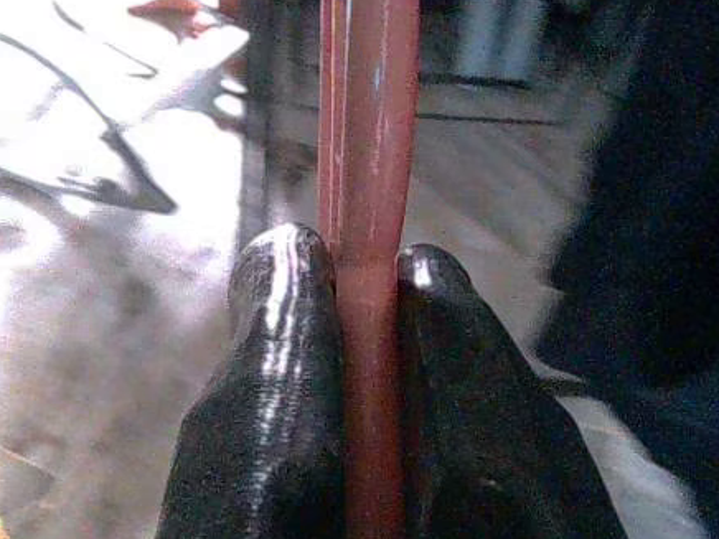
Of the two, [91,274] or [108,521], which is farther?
[91,274]

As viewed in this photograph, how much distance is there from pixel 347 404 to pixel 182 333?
913 mm

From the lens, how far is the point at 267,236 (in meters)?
0.09

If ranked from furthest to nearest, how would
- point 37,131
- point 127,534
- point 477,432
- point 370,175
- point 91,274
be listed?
point 37,131 > point 91,274 > point 127,534 > point 370,175 > point 477,432

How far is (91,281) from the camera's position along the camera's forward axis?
0.99 metres

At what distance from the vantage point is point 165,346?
929 mm

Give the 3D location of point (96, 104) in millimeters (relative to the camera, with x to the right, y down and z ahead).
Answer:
(-396, -248, 976)

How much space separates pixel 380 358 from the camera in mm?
78

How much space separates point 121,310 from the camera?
3.153ft

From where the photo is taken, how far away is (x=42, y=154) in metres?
1.18

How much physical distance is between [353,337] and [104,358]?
905 mm

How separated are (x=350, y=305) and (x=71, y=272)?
101.7 centimetres

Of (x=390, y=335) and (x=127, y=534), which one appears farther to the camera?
(x=127, y=534)

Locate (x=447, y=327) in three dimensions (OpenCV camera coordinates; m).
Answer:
(0.010, 0.006, 0.074)

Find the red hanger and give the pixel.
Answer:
[363,122]

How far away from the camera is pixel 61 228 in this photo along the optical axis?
105.8 centimetres

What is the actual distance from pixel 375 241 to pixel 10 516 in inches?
32.85

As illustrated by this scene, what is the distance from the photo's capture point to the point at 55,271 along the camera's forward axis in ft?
3.27
